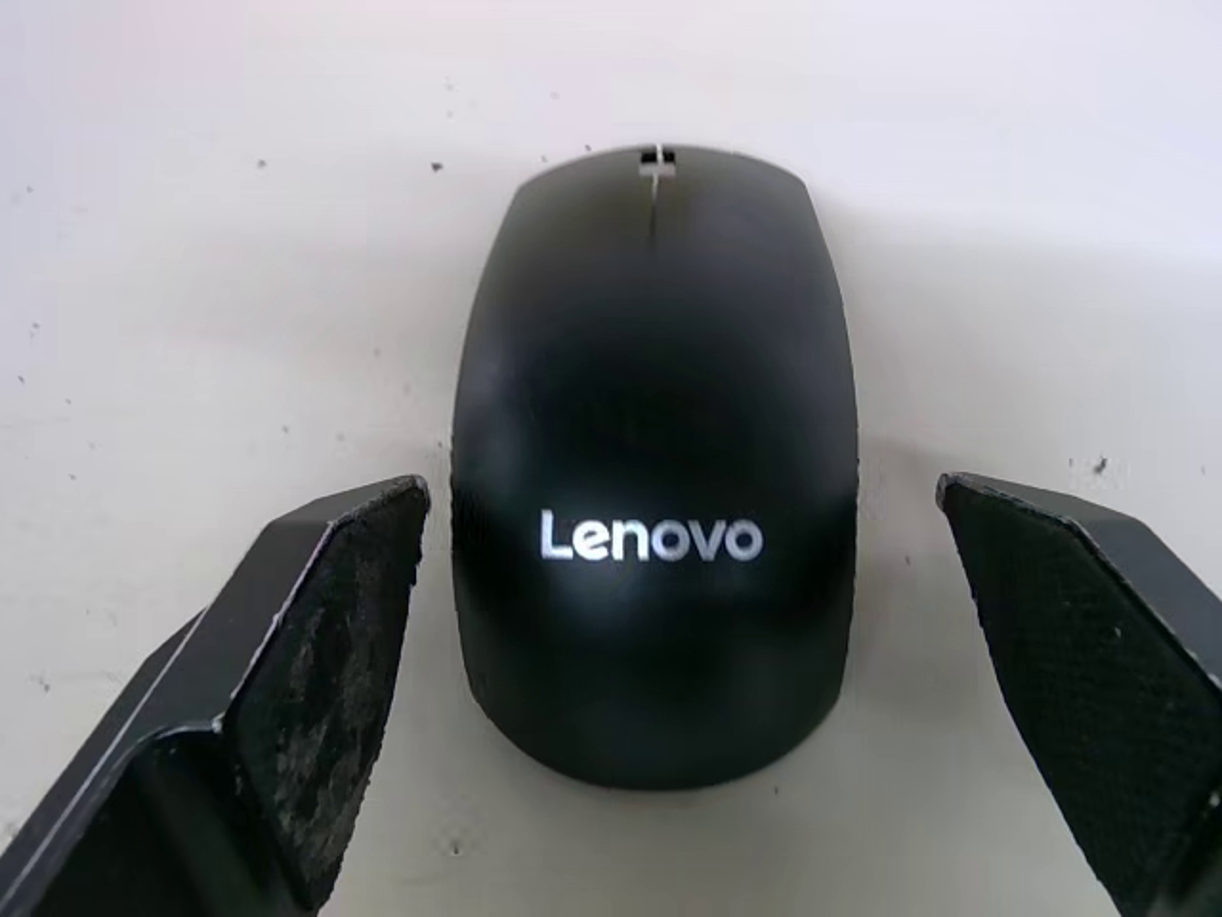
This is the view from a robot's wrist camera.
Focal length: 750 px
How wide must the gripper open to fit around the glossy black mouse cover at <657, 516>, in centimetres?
5.4 cm.
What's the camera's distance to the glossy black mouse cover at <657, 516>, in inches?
3.5 in.
